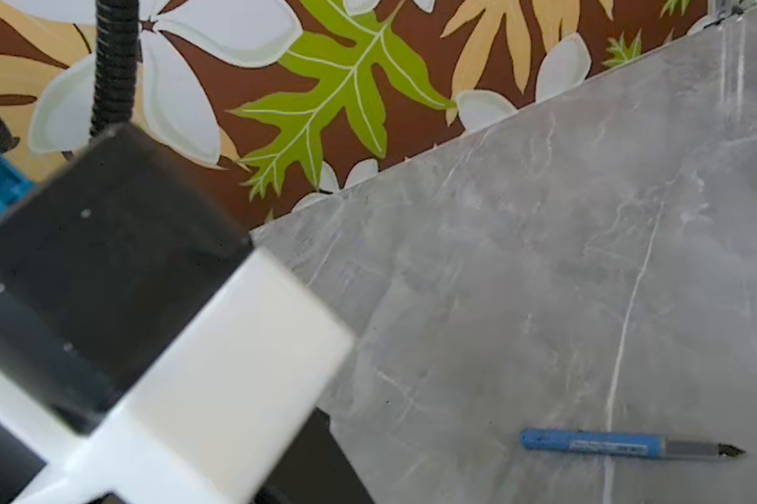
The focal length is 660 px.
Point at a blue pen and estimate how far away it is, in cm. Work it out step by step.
Position in the image: (650, 446)
Opposite edges: (521, 439), (744, 450)
Span in pixels = √((744 - 521)² + (450 - 439)²) = 223 px
True span ≈ 12.2 cm
Depth = focal length · true span / span in pixels = 660 · 12.2 / 223 = 36.1 cm
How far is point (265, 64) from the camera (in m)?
0.631
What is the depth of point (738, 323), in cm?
42.8
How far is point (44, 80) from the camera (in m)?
0.570
